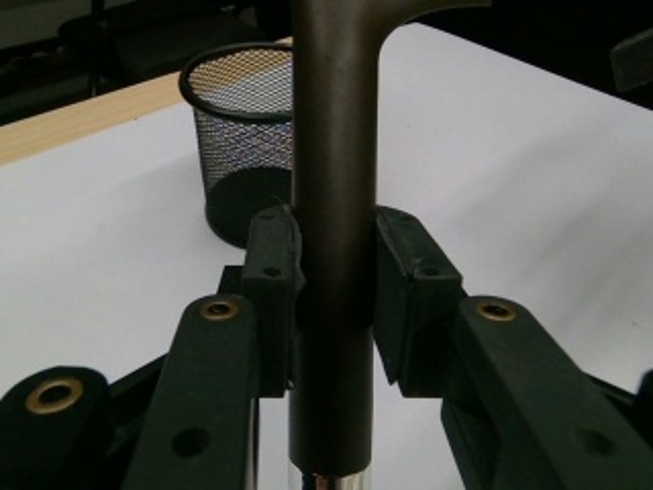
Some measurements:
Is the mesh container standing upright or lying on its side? Standing upright
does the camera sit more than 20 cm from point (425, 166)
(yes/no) Yes.
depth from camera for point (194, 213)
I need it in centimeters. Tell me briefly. Somewhere near 30.4 cm.
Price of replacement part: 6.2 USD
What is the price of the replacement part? The replacement part costs 6.2 USD.
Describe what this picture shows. A black gripper holds a dark, rod-like object with a curved part at the top, with a black wire-mesh cup behind it on a white-topped table.
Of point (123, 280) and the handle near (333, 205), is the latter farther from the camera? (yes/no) No.
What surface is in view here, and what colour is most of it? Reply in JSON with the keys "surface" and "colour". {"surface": "table", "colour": "white"}
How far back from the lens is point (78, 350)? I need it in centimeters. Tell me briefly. Its depth is about 22.5 cm.
